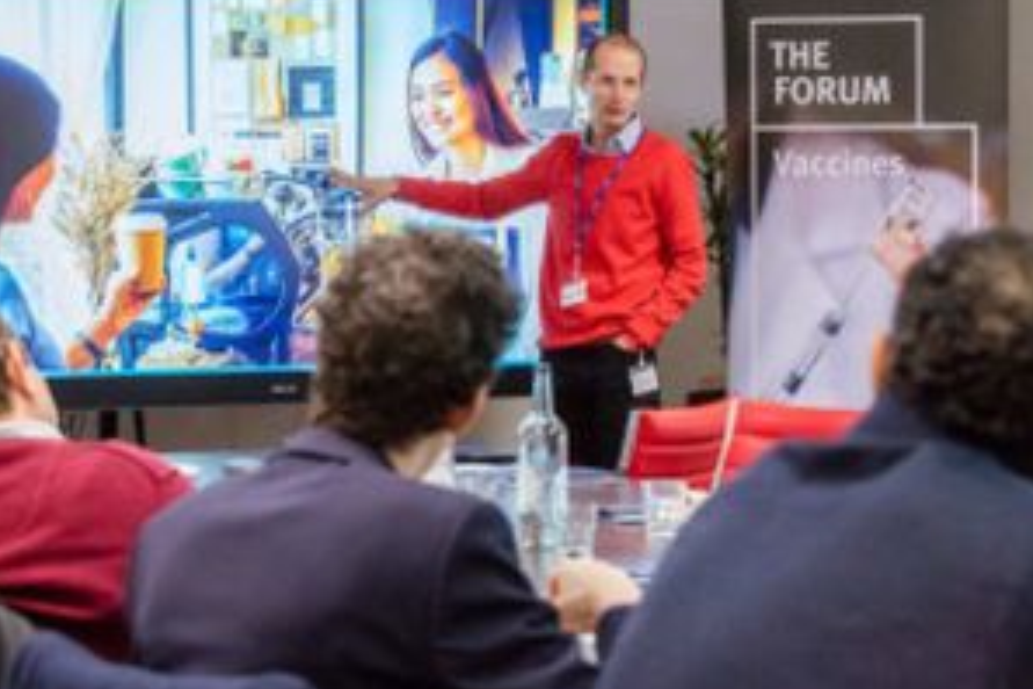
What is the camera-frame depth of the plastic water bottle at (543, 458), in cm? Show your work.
Edges: (541, 361), (541, 581)
Real span parallel to the image plane: about 33.8 cm
Apparent span = 581 - 361 = 220 px
Focal length: about 2030 px
Depth = focal length * real span / apparent span = 2030 * 33.8 / 220 = 311.9 cm
